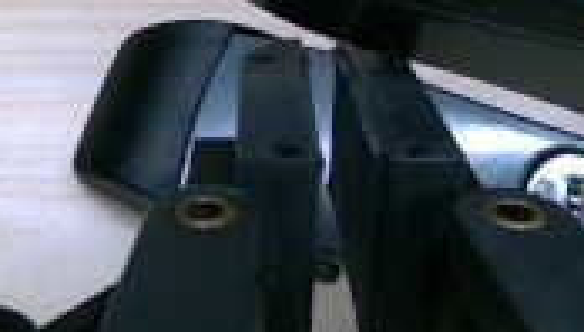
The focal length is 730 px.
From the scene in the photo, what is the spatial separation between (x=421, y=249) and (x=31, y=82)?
0.118 m

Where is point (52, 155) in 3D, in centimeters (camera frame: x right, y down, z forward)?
(-5.5, -0.2, 16.4)

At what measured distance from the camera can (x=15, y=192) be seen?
159 millimetres

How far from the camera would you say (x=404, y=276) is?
0.282 ft

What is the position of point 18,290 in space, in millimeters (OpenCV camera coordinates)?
(-57, 26, 151)

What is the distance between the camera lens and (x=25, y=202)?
0.520 ft

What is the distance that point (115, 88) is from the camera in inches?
6.24

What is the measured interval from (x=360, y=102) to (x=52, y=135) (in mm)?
95

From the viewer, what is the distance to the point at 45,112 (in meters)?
0.167

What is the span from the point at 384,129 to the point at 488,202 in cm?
1.6

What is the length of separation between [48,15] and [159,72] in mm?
45

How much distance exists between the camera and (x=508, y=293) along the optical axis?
6.6 centimetres

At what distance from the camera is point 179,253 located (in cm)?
7.1

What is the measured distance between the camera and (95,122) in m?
0.159

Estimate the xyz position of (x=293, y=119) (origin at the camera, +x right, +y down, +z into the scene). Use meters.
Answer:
(0.000, -0.006, 0.092)

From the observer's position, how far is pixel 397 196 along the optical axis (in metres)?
0.083
